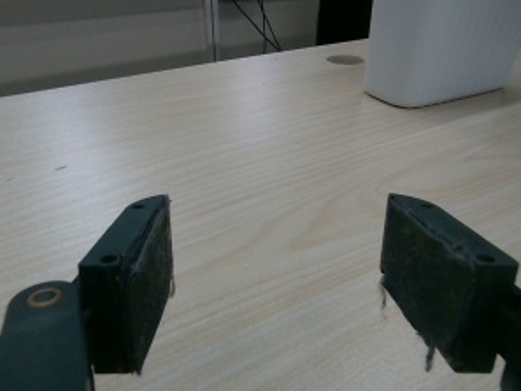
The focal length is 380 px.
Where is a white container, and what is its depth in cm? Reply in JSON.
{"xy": [448, 30], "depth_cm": 30.5}
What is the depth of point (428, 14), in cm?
29.6
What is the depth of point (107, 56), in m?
1.467
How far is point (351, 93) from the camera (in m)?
0.387
